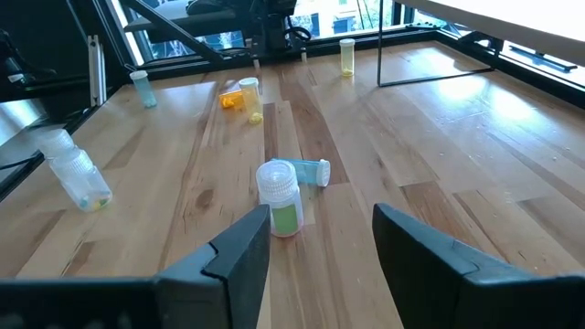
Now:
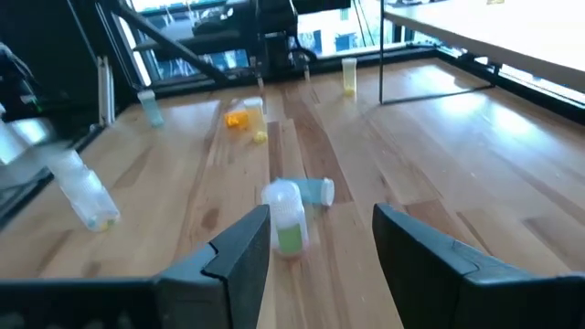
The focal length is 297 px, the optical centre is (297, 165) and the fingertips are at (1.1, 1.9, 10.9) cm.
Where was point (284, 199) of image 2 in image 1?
[280, 180]
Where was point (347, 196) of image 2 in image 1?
[344, 178]
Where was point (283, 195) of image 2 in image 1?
[279, 176]
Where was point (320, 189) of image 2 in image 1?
[316, 170]
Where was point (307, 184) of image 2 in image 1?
[303, 165]
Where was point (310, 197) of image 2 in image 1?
[305, 178]
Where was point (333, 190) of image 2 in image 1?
[329, 171]
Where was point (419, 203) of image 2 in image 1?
[415, 184]
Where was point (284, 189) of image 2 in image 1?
[280, 170]
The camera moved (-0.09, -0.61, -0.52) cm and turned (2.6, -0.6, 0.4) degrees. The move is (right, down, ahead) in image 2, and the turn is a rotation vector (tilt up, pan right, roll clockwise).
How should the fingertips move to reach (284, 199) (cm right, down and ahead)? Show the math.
Match in image 1: (280, 180)
Lens distortion: small
With the camera's turn undone = (280, 180) rotated by (-2.6, 0.6, -0.4) degrees = (283, 194)
Shift in y = 194 − 199 = -5 px, too small to triangulate
Estimated depth ≈ 23.1 cm
Right of the camera = (x − centre x) × depth / focal length = (284 − 297) × 23.1 / 297 = -1.0 cm
Down from the camera = (y − centre y) × depth / focal length = (199 − 165) × 23.1 / 297 = 2.6 cm
From the fingertips = (right, down, depth) − fingertips = (-1.0, 2.6, 23.1) − (1.1, 1.9, 10.9) = (-2.1, 0.7, 12.2) cm
Would closing now pinch that exact spot? no
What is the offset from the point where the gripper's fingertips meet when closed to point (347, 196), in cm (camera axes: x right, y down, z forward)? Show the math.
Match in image 1: (344, 178)
Lens distortion: small
With the camera's turn undone = (344, 178) rotated by (-2.6, 0.6, -0.4) degrees = (347, 191)
Shift in y = 191 − 196 = -5 px, too small to triangulate
Estimated depth ≈ 31.8 cm
Right of the camera = (x − centre x) × depth / focal length = (347 − 297) × 31.8 / 297 = 5.4 cm
Down from the camera = (y − centre y) × depth / focal length = (196 − 165) × 31.8 / 297 = 3.3 cm
From the fingertips = (right, down, depth) − fingertips = (5.4, 3.3, 31.8) − (1.1, 1.9, 10.9) = (4.3, 1.4, 20.9) cm
Would closing now pinch that exact spot? no
